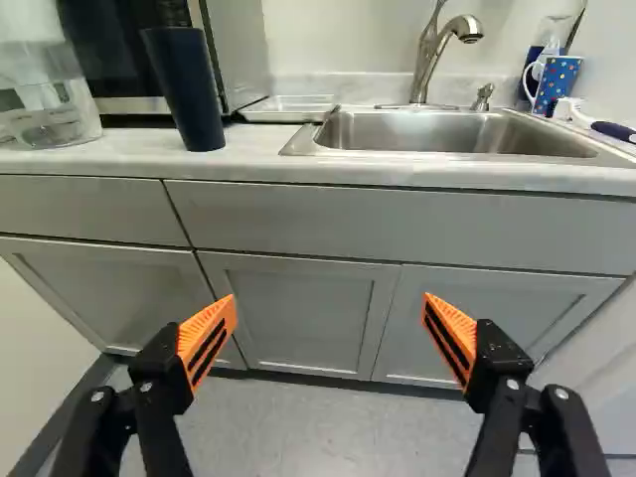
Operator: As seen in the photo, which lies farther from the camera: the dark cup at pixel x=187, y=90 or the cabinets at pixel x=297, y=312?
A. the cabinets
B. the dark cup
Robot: A. the cabinets
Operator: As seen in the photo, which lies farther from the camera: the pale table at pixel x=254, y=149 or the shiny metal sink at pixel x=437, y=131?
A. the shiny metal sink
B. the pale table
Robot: A. the shiny metal sink
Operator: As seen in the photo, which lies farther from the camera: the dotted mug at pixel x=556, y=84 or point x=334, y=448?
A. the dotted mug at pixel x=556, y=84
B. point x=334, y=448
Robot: B. point x=334, y=448
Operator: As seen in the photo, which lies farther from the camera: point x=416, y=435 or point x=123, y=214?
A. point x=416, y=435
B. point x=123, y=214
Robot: A. point x=416, y=435
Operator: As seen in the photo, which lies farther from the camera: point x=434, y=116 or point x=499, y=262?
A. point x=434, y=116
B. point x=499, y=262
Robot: A. point x=434, y=116
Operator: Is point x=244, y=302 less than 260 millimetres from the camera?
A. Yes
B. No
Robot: B. No
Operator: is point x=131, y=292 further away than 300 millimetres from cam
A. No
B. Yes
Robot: B. Yes
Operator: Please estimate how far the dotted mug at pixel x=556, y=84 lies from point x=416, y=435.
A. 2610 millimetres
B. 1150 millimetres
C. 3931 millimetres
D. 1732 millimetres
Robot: B. 1150 millimetres
